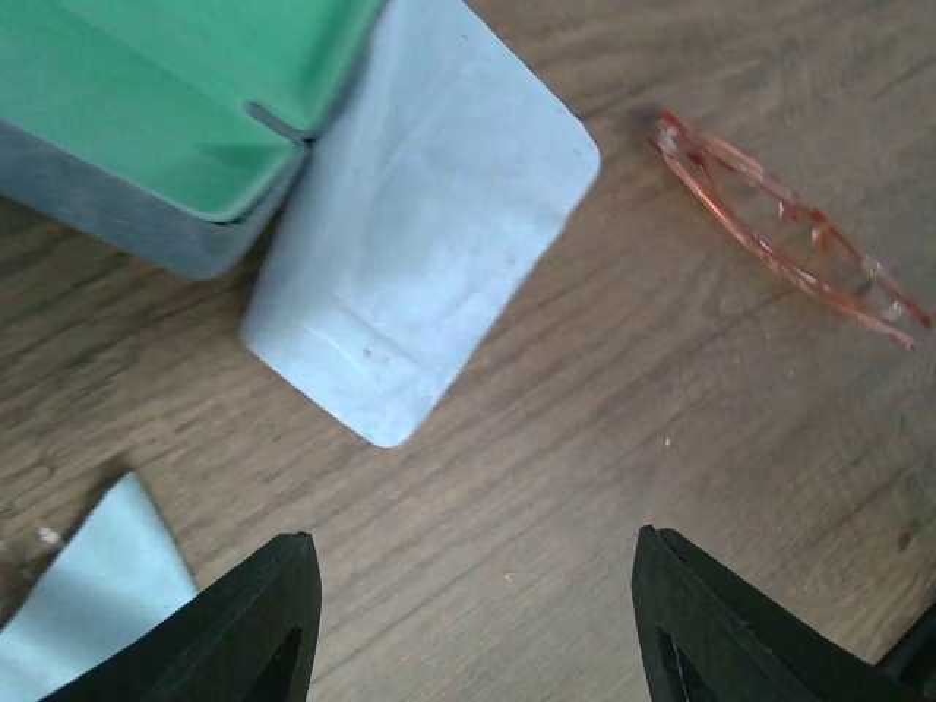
What direction, left or right, puts the gripper in line with the sunglasses at column 790, row 234?
Answer: right
In the approach direction, what's the distance between the fingertips and the sunglasses at column 790, row 234? In cm, please. Just the number.
Answer: 18.3
Per the end effector's camera, does it need to go up or down to point at the sunglasses at column 790, row 234?
Answer: up
